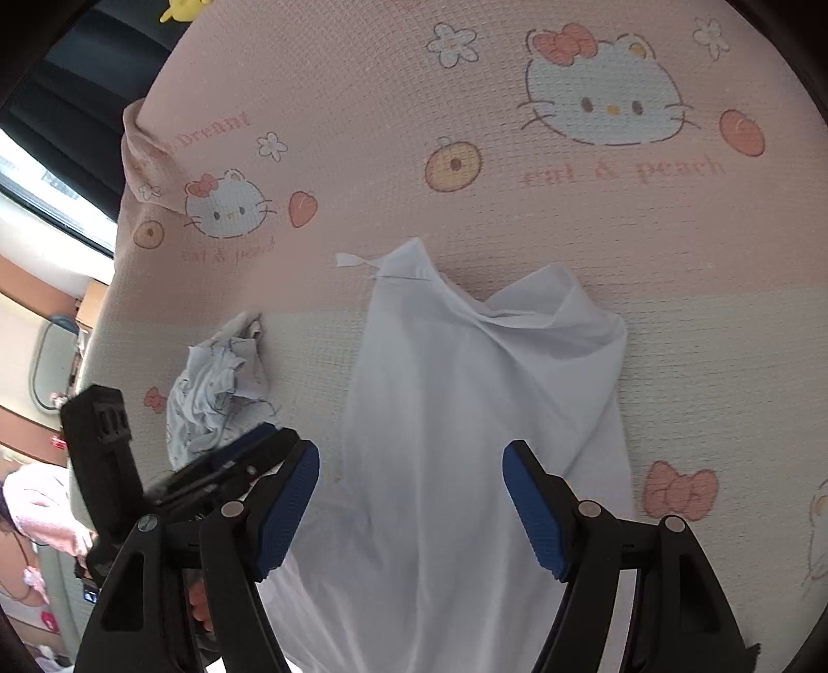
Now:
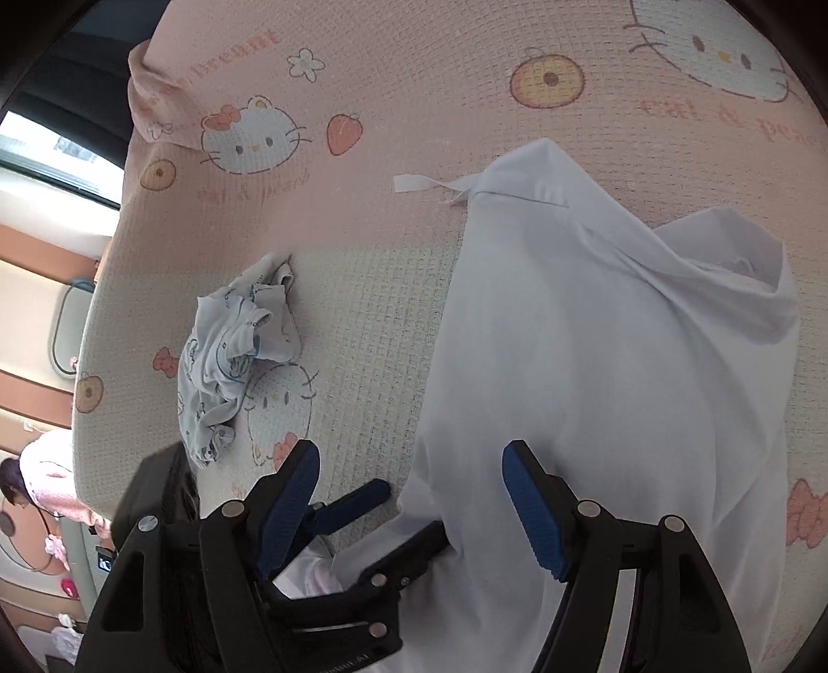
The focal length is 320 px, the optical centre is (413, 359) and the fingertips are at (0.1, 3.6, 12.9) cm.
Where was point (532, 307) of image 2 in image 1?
[414, 353]
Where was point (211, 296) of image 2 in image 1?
[200, 346]
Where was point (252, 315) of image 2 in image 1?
[232, 362]
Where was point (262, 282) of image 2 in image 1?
[238, 336]
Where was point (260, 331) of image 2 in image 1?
[238, 374]
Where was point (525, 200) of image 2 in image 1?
[409, 279]
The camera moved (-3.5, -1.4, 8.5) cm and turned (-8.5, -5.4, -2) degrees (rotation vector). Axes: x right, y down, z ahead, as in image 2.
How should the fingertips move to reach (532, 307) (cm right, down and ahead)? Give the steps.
Match in image 1: (414, 353)
Lens distortion: too large to triangulate
Depth by eye: about 15.3 cm
Right of the camera: about 6.0 cm
Down from the camera: about -2.7 cm
Offset = (right, down, depth) - fingertips = (6.0, -2.7, 15.3) - (0.1, 3.6, 12.9) = (5.9, -6.3, 2.4) cm
If I closed now, would that point be between the fingertips? no
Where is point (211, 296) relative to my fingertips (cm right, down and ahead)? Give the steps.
Match in image 1: (200, 346)
Lens distortion: too large to triangulate
Depth by eye: about 23.7 cm
Right of the camera: about -17.7 cm
Down from the camera: about -5.5 cm
Offset = (right, down, depth) - fingertips = (-17.7, -5.5, 23.7) - (0.1, 3.6, 12.9) = (-17.8, -9.1, 10.8) cm
If I closed now, would that point be between the fingertips? no
